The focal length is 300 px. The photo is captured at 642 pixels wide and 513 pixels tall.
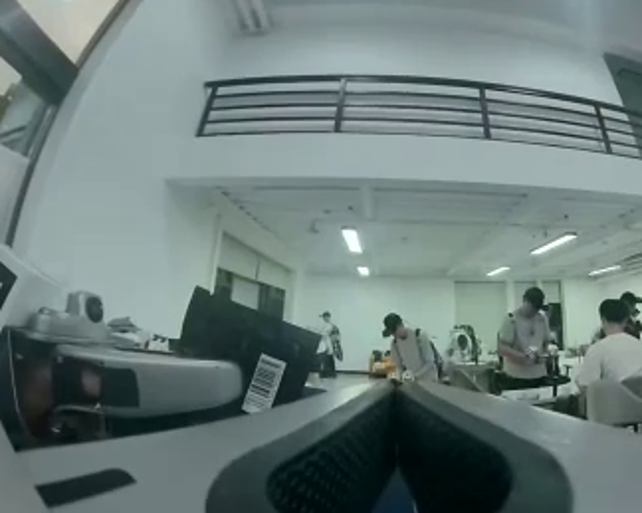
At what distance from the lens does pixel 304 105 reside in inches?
130.56

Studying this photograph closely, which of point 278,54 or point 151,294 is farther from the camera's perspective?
point 278,54

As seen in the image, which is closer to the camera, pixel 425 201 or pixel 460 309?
pixel 425 201

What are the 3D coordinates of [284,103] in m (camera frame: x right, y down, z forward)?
(-0.502, -1.820, 3.414)

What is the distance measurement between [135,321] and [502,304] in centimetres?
735.8

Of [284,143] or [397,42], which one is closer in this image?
[284,143]

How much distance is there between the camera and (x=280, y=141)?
3010mm

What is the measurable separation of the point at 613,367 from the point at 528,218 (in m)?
3.07

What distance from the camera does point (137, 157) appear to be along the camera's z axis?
282.9 centimetres

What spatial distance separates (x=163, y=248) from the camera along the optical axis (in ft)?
10.93

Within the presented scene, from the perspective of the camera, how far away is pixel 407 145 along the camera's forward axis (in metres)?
2.73

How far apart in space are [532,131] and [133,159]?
4351 mm

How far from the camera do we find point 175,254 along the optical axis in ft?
11.59

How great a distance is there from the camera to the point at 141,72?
2.64 m

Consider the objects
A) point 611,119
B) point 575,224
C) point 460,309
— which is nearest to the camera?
point 611,119

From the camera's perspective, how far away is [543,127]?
2.76 meters

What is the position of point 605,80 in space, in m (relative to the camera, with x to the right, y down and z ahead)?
(4.272, -2.776, 2.823)

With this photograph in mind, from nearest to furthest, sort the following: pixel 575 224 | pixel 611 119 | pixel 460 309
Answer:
pixel 611 119
pixel 575 224
pixel 460 309

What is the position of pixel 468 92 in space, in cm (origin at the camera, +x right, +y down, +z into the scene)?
(172.7, -203.0, 301.9)

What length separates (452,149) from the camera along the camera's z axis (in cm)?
263.2

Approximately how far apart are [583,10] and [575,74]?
1.24 meters

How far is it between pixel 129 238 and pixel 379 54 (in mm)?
3745

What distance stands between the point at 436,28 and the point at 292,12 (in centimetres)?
223.1
